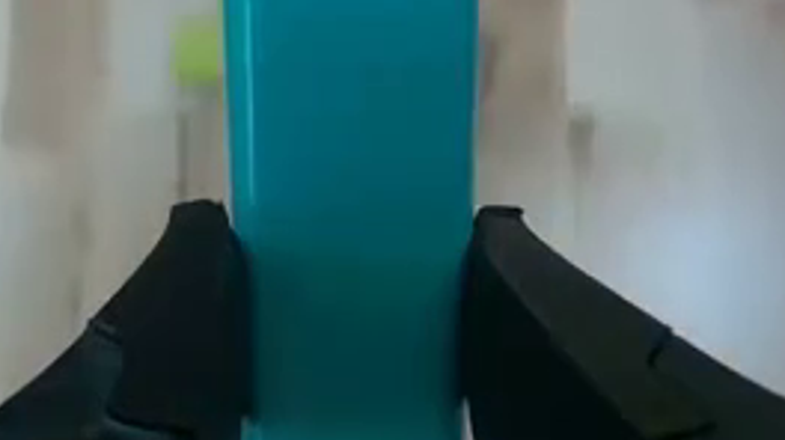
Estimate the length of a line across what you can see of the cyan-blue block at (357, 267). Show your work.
Real span ≈ 2.1 cm
Edge pixels: (251, 267), (459, 267)
Apparent span = 459 − 251 = 208 px
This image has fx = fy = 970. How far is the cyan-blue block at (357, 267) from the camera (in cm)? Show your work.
Depth = focal length × real span ÷ apparent span = 970 × 2.1 ÷ 208 = 9.8 cm
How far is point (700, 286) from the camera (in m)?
0.331
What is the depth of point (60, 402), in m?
0.064
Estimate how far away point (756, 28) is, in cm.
34.5
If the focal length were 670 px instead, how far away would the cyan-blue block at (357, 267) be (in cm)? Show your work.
Depth = focal length × real span ÷ apparent span = 670 × 2.1 ÷ 208 = 6.8 cm
